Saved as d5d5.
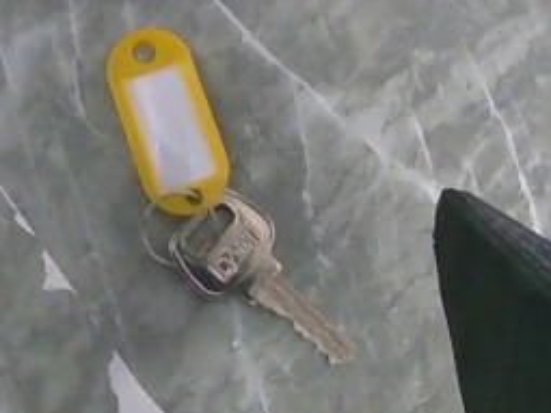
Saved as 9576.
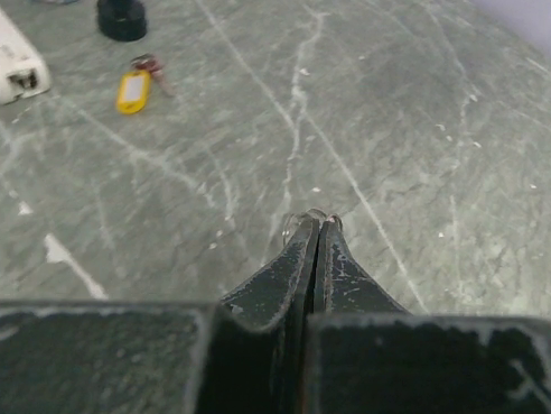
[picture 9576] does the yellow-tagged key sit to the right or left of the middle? left
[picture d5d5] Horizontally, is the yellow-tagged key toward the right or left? left
